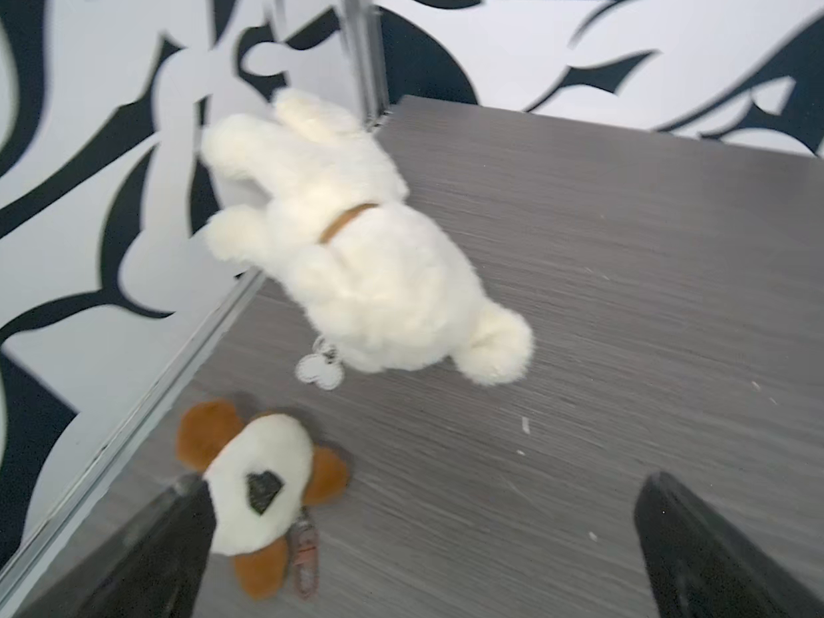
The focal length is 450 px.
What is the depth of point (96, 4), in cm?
30.4
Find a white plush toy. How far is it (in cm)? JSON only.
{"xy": [375, 272], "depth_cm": 26.3}
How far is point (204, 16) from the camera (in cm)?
39.0
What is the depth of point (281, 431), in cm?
27.5
